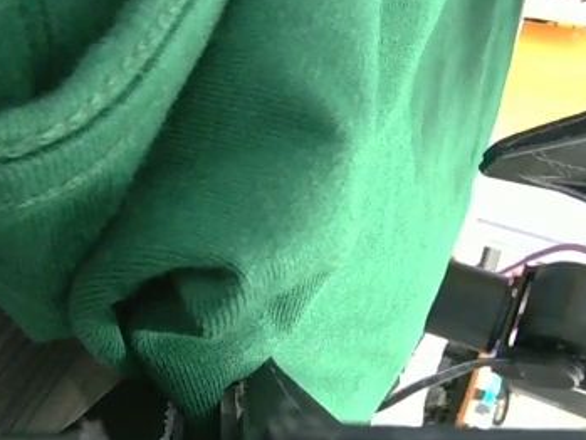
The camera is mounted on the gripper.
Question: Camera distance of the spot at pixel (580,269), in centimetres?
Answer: 48.7 cm

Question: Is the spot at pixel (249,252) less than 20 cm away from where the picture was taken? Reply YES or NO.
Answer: YES

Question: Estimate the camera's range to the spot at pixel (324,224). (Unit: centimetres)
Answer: 9.8 cm

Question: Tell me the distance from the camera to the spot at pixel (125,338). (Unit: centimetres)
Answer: 9.5 cm

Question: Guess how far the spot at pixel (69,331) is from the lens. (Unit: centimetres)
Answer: 10.2 cm

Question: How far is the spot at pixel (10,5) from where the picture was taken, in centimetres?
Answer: 8.0 cm

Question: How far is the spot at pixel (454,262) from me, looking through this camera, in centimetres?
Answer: 52.4 cm

